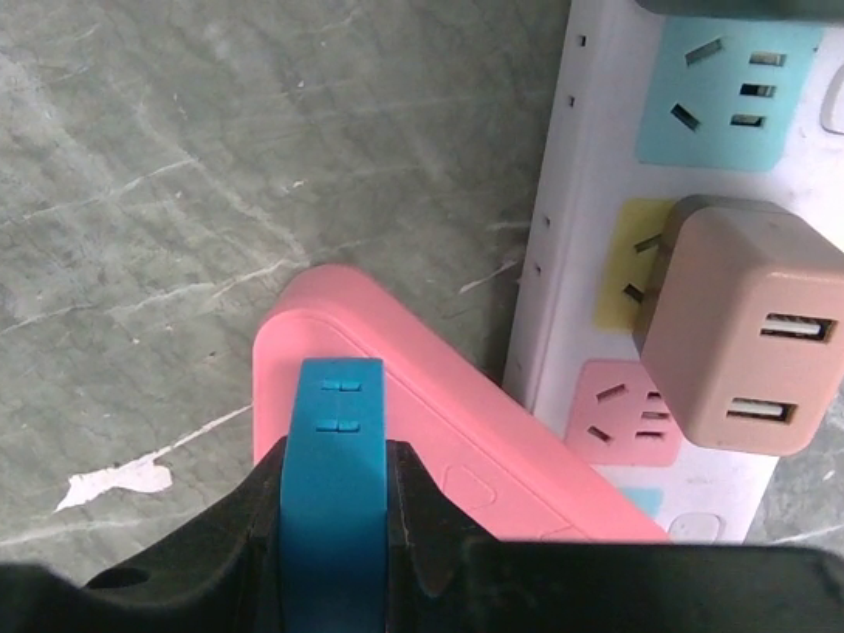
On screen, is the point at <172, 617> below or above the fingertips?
Below
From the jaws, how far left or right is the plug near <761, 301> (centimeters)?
Right by 8 centimeters
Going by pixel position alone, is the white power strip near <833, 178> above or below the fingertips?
Above
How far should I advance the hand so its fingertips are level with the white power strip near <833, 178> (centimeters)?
5 centimeters
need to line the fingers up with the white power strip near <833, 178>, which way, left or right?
Right
